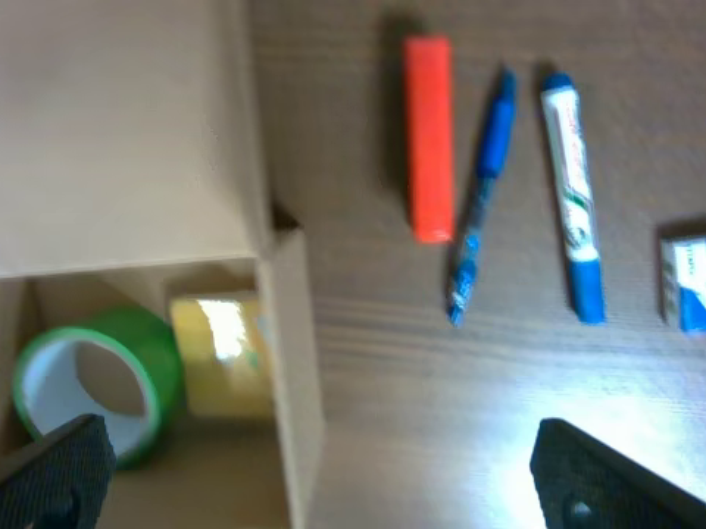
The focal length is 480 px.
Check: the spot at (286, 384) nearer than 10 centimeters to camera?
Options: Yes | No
No

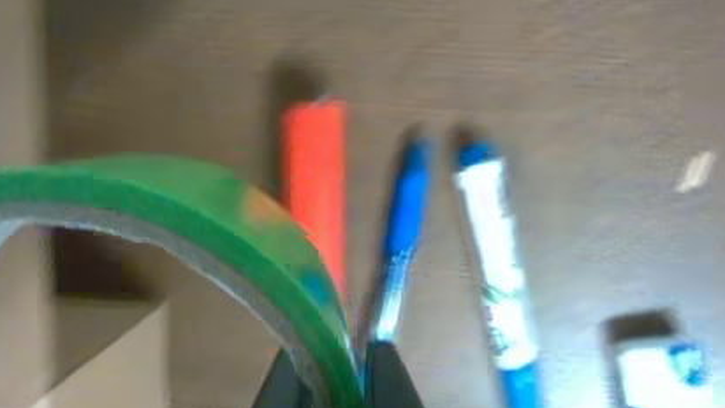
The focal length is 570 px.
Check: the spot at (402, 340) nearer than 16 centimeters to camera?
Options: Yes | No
No

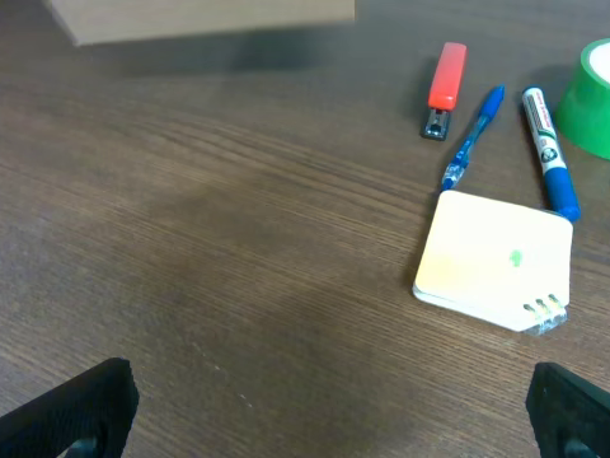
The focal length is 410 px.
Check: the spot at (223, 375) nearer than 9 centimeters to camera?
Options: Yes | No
No

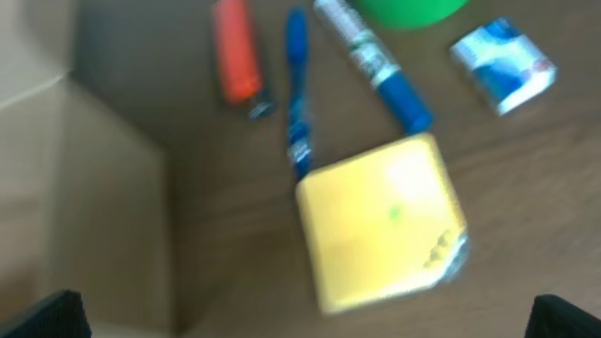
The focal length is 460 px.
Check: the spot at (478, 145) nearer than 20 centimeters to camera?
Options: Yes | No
No

